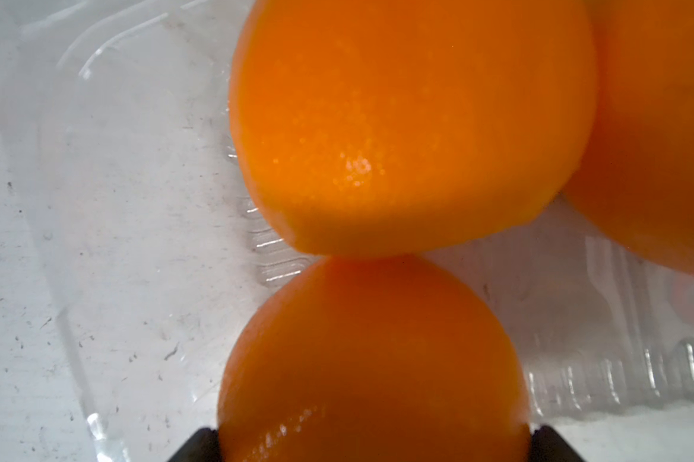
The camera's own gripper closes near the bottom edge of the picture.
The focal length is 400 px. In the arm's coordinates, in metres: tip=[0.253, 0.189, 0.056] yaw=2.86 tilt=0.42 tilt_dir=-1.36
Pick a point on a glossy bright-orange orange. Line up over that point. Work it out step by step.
Glossy bright-orange orange: at (372, 414)
Spot straight below the gripper: (377, 446)
Offset right in the picture: about 0.003 m
Offset up in the picture: about 0.016 m
Picture right, in the arm's axes = (cos(yaw), sin(yaw)) = (cos(2.86), sin(2.86)) = (-0.961, 0.278)
Picture up, in the arm's axes = (-sin(yaw), cos(yaw)) = (-0.278, -0.961)
Move = offset right * picture right + offset up * picture up = 0.003 * (-0.961, 0.278) + 0.016 * (-0.278, -0.961) = (-0.007, -0.015) m
New position = tip + move = (0.253, 0.189) + (-0.007, -0.015) = (0.246, 0.174) m
Length of the move = sqrt((-0.007)^2 + (-0.015)^2) = 0.017 m
Lined up already (within 0.02 m)? 0.017 < 0.02, so yes
